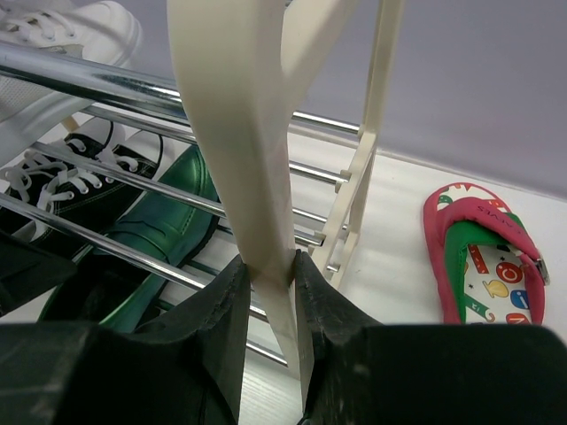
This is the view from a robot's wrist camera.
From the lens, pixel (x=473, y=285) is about 14.7 inches away.
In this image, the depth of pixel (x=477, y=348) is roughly 1.3 inches.
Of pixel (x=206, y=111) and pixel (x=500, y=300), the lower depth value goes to pixel (x=206, y=111).
